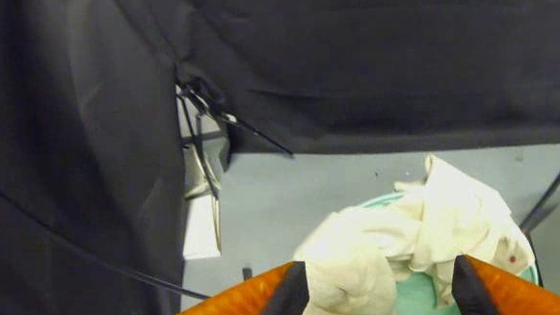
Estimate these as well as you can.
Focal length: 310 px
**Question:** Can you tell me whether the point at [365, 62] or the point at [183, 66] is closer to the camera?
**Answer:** point at [365, 62]

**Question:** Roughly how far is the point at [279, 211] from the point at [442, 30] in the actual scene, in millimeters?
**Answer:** 812

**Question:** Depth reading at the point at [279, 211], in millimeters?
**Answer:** 1043

